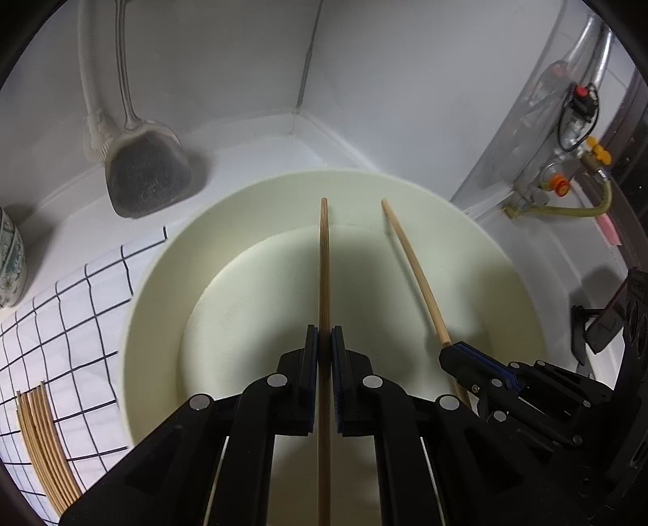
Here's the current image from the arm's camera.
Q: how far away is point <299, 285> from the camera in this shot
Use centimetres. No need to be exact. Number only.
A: 19
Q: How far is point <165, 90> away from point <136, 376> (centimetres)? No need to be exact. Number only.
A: 29
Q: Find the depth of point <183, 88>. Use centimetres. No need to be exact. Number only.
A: 20
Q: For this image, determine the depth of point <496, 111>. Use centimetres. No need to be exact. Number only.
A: 12
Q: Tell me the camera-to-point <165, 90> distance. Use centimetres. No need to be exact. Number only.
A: 18
